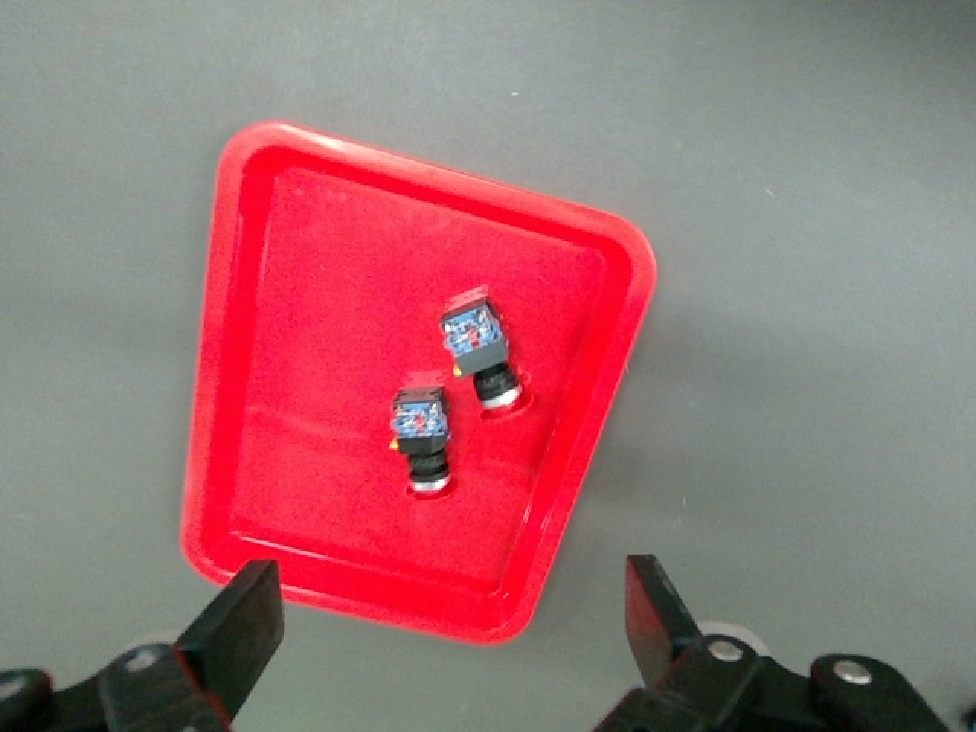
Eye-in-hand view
The red tray has a width of 0.260 meters.
The camera sees the red tray at a depth of 0.370 meters.
